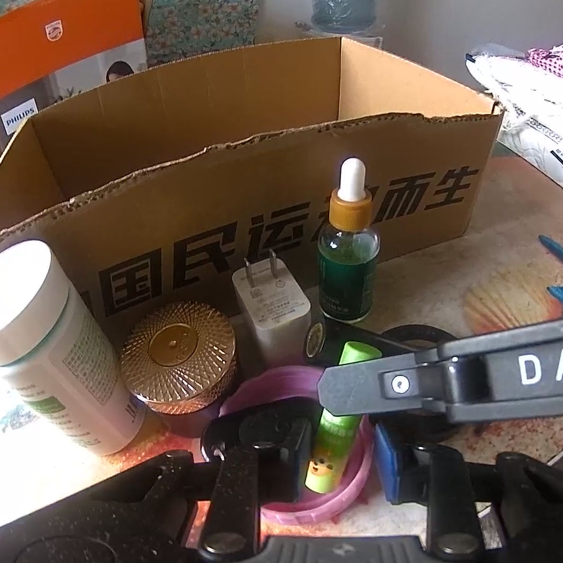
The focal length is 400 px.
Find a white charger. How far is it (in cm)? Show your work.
Position in the image: (273, 300)
Opposite edges: (247, 323), (306, 296)
Size in pixels = √((306 − 247)² + (323 − 296)²) = 65 px
Real size ≈ 3.1 cm
Depth = focal length × real size ÷ size in pixels = 400 × 3.1 ÷ 65 = 19.1 cm
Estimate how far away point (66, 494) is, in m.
0.17
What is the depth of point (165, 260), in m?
0.18
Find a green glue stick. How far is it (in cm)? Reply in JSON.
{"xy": [337, 431], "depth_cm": 13.3}
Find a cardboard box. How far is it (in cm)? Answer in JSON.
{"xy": [163, 176], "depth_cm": 14.5}
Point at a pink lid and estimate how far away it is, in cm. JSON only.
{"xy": [287, 381], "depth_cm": 18.9}
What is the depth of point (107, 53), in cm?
64.9
